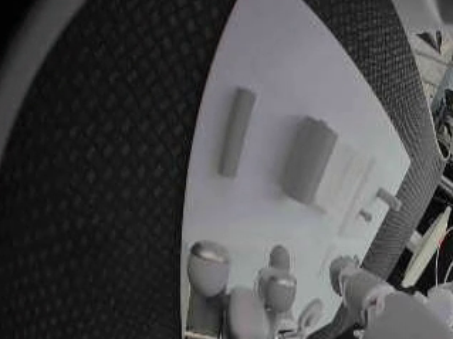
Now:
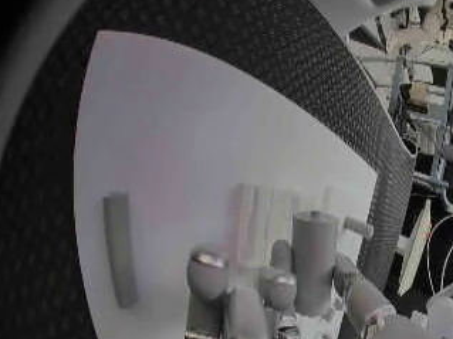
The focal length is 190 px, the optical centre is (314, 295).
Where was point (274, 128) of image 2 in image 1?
[345, 90]
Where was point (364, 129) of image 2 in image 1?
[407, 117]
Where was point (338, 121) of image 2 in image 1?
[390, 103]
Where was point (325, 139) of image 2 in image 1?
[378, 114]
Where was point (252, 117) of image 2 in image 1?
[332, 75]
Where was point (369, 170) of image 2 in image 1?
[405, 155]
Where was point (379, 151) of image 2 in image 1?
[416, 141]
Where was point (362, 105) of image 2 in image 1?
[411, 96]
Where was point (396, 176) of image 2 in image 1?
[425, 170]
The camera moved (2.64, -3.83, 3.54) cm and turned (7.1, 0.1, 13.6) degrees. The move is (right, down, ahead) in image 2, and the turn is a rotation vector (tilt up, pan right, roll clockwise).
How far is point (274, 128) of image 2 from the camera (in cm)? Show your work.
Match in image 1: (345, 90)
Lens distortion: too large to triangulate
Depth by eye ≈ 13.3 cm
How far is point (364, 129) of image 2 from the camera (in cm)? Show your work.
Match in image 1: (407, 117)
Lens distortion: too large to triangulate
Depth by eye ≈ 24.2 cm
